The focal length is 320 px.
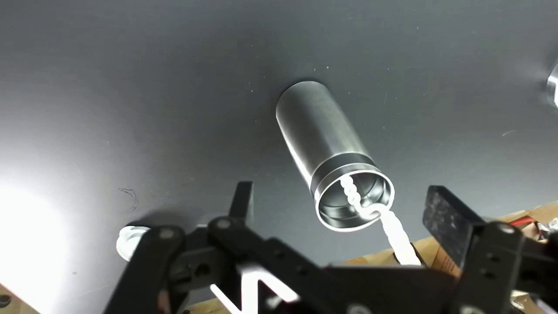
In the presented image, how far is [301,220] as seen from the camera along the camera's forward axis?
0.671 m

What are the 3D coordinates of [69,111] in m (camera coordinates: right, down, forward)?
(-0.307, -0.069, 0.465)

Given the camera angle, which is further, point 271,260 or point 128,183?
point 128,183

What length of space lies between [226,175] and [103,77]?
9.66 inches

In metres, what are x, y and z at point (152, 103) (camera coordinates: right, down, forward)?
(-0.191, -0.083, 0.479)

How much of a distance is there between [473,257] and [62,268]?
755 millimetres

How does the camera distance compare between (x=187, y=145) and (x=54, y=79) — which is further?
(x=187, y=145)

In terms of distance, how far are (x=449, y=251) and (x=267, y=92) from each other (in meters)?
0.399

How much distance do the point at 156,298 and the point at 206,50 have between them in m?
0.421

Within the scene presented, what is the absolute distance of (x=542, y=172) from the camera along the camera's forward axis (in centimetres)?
72.0

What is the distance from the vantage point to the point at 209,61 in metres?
0.459

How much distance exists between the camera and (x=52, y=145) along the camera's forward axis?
0.489 meters

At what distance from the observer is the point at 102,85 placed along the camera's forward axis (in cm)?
45.2

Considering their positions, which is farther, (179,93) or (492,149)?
(492,149)

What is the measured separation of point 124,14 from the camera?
0.410 meters

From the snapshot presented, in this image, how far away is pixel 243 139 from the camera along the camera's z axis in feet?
1.766

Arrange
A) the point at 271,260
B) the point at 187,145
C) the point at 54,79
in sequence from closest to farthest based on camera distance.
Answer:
the point at 271,260 < the point at 54,79 < the point at 187,145

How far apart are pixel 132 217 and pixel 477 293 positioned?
0.613 m

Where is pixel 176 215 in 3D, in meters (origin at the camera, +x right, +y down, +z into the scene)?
(-0.197, 0.108, 0.605)

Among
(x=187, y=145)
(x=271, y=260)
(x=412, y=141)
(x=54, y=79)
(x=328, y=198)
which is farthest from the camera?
(x=412, y=141)

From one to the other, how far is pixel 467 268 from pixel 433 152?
0.599 metres

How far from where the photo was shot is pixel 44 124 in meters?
0.470

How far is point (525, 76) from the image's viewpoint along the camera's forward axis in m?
0.567
